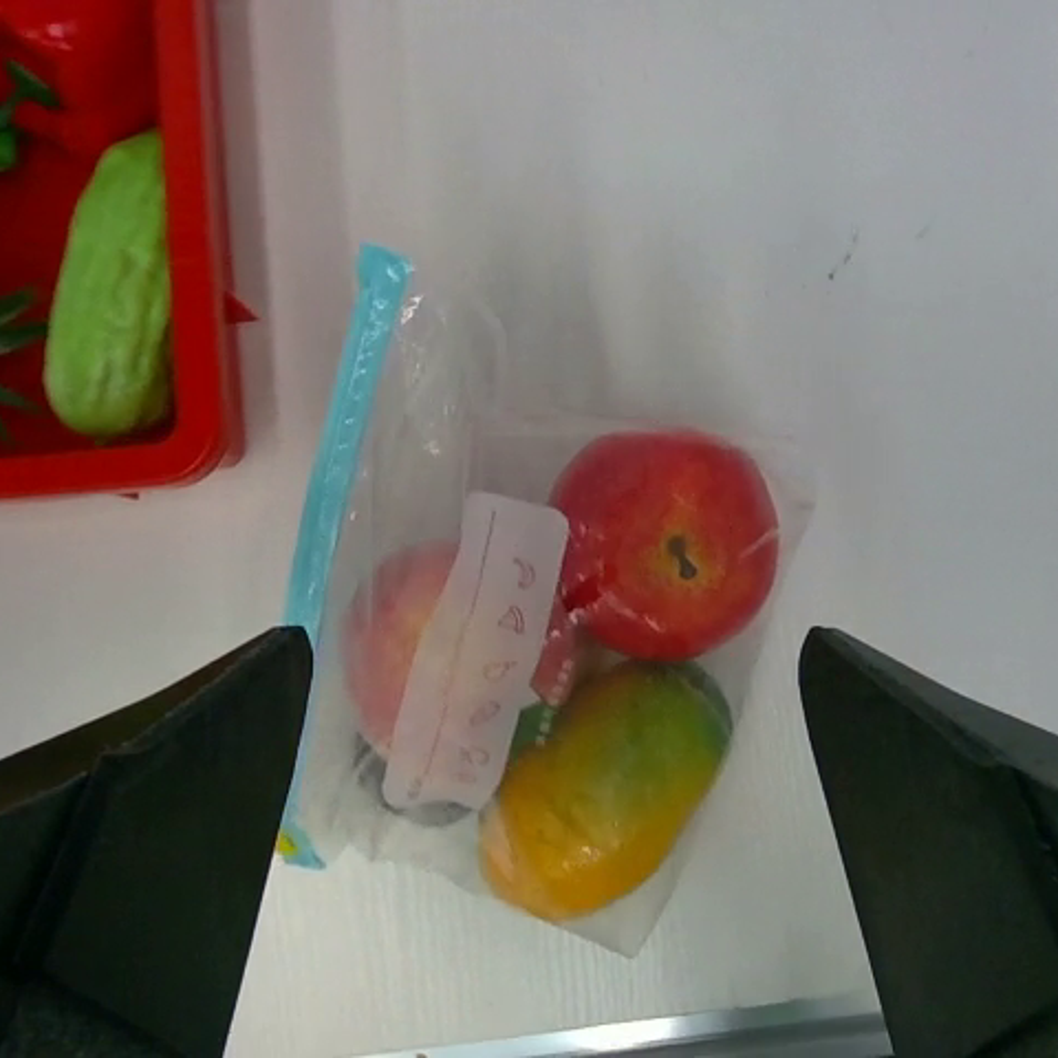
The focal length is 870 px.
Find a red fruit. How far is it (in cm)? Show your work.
Position in the image: (673, 523)
Endpoints: (661, 433), (670, 660)
Apparent span = √((670 - 661)² + (660 - 433)²) = 227 px
True span ≈ 7.2 cm
Distance = focal length · true span / apparent span = 870 · 7.2 / 227 = 27.6 cm
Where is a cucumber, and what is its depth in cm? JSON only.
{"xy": [104, 353], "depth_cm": 30.9}
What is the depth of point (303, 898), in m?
0.345
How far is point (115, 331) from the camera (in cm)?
30.9
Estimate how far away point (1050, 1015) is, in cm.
7.6
